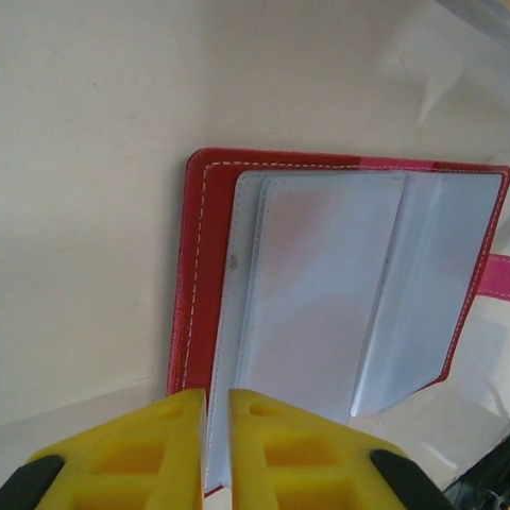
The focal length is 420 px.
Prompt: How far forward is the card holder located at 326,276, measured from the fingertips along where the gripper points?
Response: Approx. 3.6cm.

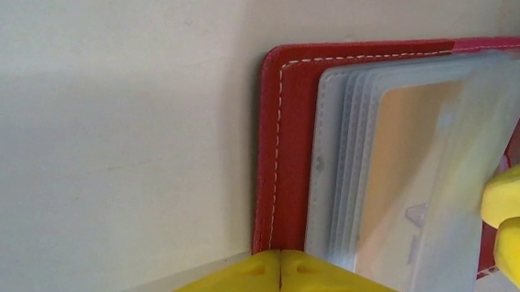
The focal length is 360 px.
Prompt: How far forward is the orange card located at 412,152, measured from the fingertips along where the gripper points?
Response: Approx. 1.5cm.

